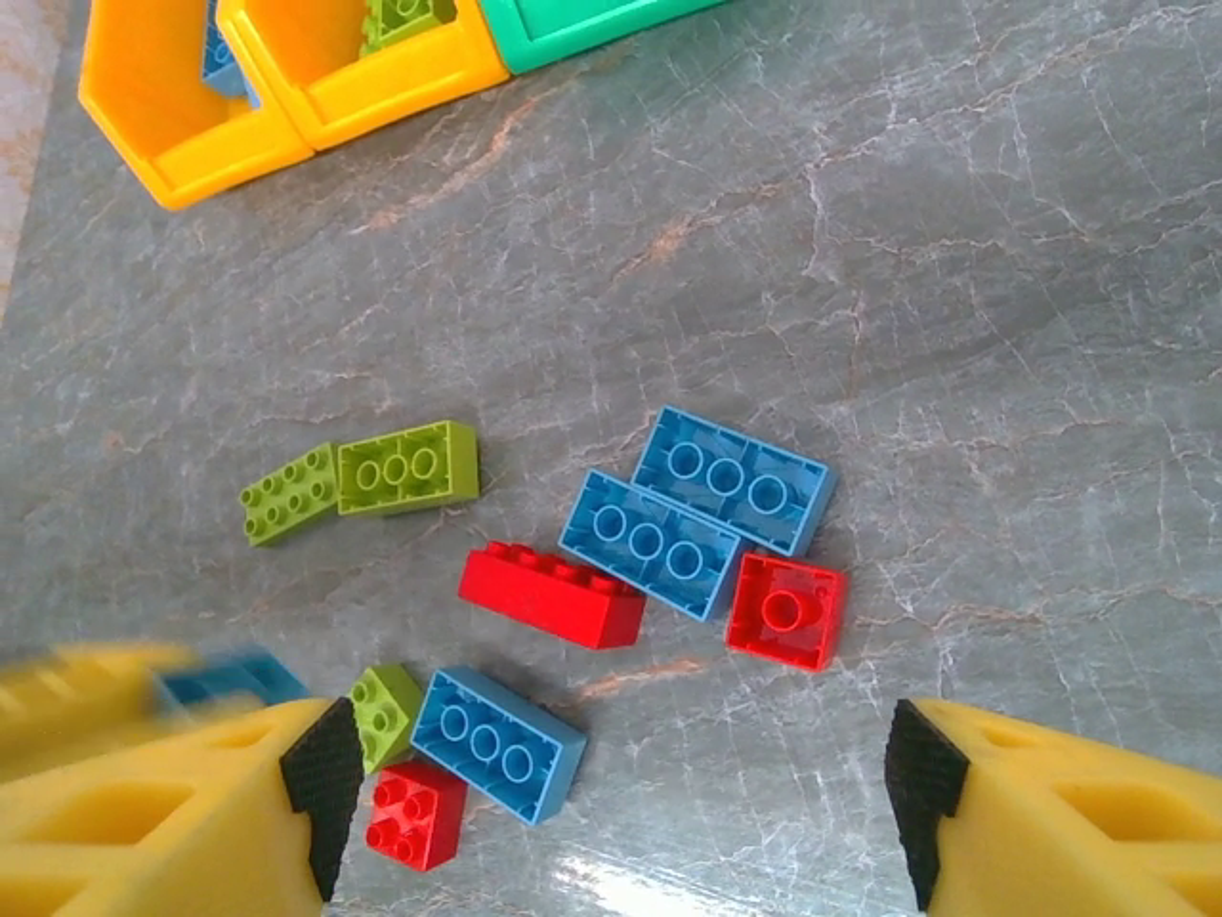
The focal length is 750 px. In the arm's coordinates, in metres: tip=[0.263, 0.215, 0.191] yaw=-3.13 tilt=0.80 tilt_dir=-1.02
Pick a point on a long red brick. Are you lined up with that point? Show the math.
Long red brick: at (550, 593)
Spot straight below the gripper: (873, 657)
Error right in the picture ~ -0.105 m
Error up in the picture ~ 0.021 m
Picture right, in the arm's axes = (cos(yaw), sin(yaw)) = (cos(-3.13), sin(-3.13)) = (-1.000, -0.012)
Picture up, in the arm's axes = (-sin(yaw), cos(yaw)) = (0.012, -1.000)
Move = error right * picture right + error up * picture up = -0.105 * (-1.000, -0.012) + 0.021 * (0.012, -1.000) = (0.105, -0.020) m
Target = tip + move = (0.263, 0.215) + (0.105, -0.020) = (0.368, 0.195) m
Distance to move = sqrt(0.105**2 + (-0.020)**2) = 0.107 m
Lined up (within 0.02 m)? 0.107 >= 0.02, so no
